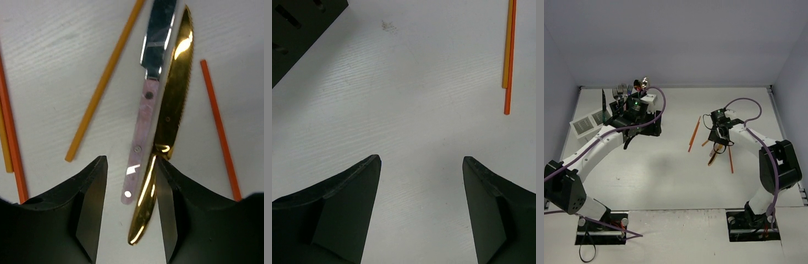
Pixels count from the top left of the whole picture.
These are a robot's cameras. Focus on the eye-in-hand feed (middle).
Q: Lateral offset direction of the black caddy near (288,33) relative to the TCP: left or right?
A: left
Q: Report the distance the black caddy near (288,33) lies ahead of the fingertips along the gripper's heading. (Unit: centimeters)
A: 12.9
